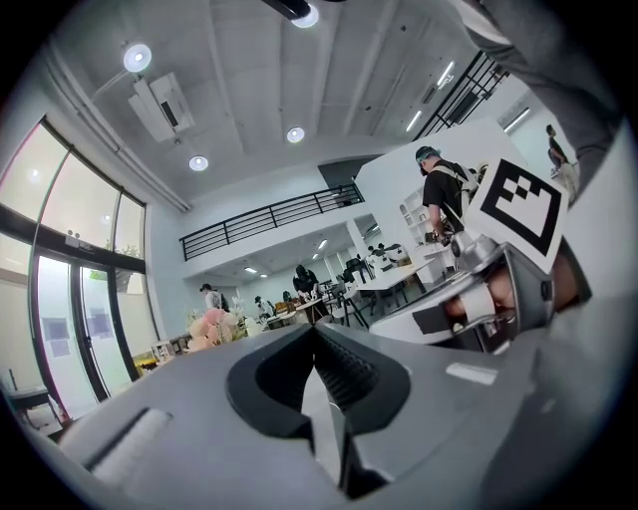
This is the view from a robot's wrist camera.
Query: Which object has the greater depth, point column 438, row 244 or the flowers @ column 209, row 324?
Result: point column 438, row 244
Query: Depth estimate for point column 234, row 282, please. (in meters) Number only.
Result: 6.224
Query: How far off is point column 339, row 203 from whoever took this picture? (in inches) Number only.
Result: 185.6
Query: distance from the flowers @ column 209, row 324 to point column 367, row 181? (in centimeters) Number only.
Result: 495.3
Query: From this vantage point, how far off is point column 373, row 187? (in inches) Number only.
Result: 160.5
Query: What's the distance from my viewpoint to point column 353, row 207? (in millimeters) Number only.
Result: 4539
